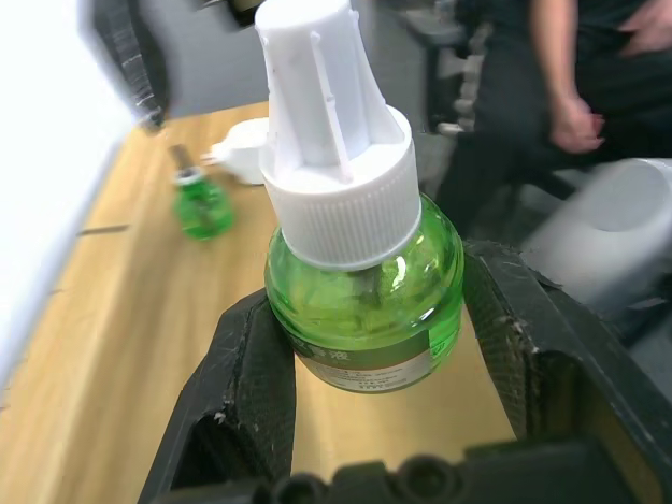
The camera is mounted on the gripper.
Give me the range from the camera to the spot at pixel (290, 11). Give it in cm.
About 6.1cm
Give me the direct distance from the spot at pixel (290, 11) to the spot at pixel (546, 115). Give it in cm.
About 101.3cm
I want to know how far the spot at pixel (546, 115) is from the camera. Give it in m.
About 0.919m
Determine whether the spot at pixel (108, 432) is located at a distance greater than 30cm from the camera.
No
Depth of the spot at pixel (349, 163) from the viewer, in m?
About 0.067m
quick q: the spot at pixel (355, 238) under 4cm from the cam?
No
